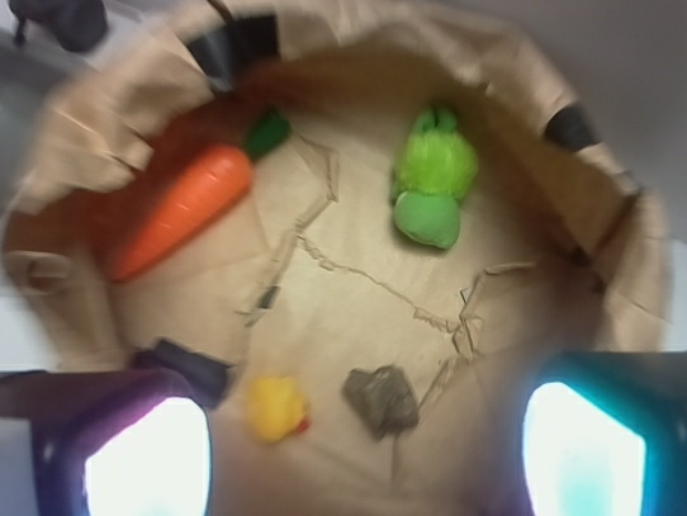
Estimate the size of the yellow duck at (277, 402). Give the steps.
Real span ≈ 3.1 cm
Opposite edges: (277, 377), (277, 441)
Span in the image = 441 - 377 = 64 px
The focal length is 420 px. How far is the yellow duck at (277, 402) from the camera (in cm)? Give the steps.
Depth = focal length · real span / span in the image = 420 · 3.1 / 64 = 20.3 cm
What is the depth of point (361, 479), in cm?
21.2
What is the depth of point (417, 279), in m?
0.239
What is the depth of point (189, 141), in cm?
23.2
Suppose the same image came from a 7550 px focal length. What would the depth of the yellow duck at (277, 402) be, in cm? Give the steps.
Depth = focal length · real span / span in the image = 7550 · 3.1 / 64 = 365.7 cm
